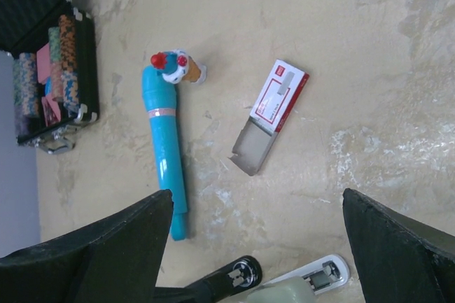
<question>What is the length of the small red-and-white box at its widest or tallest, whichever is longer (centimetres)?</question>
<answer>13</answer>
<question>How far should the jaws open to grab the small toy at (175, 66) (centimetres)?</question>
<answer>4</answer>
